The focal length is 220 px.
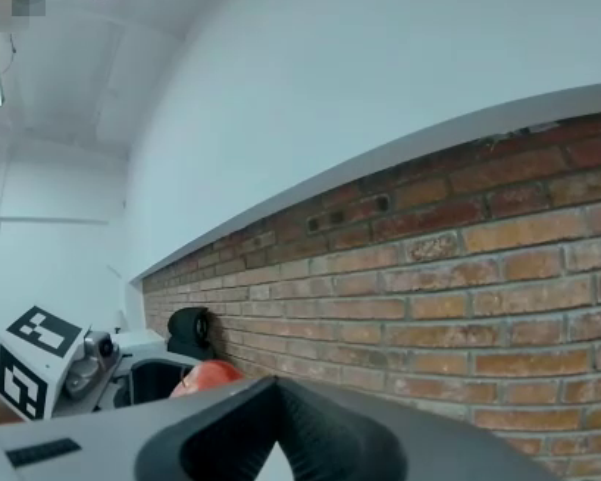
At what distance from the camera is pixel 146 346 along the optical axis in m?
0.906

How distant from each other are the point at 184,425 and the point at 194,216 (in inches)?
31.93

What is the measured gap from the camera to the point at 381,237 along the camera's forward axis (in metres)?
0.473

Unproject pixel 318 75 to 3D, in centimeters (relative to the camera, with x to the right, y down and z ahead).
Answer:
(4.0, -35.8, 43.5)

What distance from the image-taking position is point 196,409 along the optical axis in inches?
2.52

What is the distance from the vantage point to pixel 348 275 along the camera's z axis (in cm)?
51.5

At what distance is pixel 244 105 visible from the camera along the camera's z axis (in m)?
0.606

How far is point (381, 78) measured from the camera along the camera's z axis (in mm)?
344

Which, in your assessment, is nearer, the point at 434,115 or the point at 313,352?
the point at 434,115

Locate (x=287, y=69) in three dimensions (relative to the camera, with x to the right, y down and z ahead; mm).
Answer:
(-29, -432, 501)

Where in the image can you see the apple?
[209, 375]

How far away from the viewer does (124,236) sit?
1.980 meters

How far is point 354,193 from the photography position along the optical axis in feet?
1.710

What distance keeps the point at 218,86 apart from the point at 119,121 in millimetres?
1935

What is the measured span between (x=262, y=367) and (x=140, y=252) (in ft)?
4.265

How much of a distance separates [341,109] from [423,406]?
0.617 m

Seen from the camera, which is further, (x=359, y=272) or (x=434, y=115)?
(x=359, y=272)

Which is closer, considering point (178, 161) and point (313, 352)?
point (313, 352)
